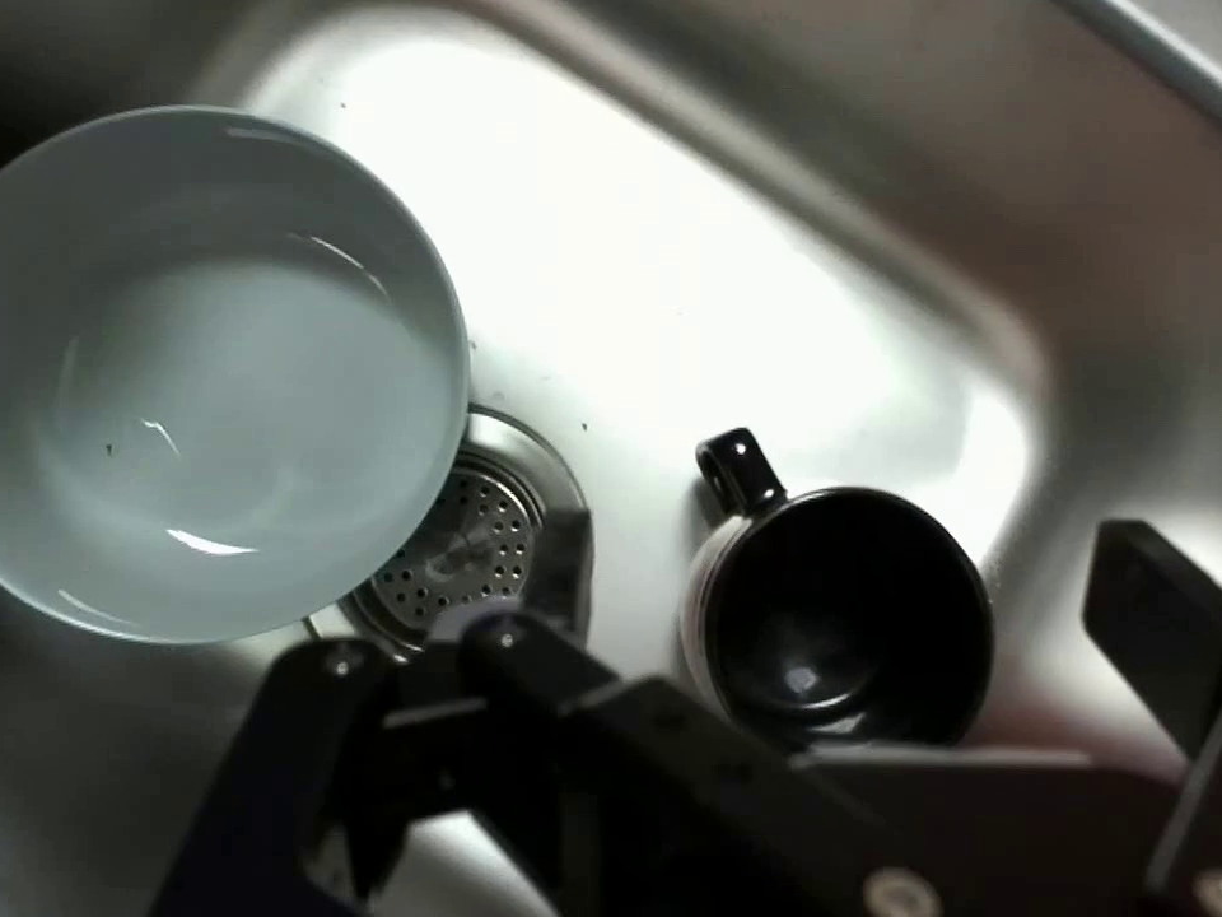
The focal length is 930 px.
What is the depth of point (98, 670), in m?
0.364
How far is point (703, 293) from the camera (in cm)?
39.4
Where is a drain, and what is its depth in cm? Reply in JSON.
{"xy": [461, 564], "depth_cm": 38.0}
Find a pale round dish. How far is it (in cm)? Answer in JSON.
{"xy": [183, 361], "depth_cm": 36.8}
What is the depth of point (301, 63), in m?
0.386
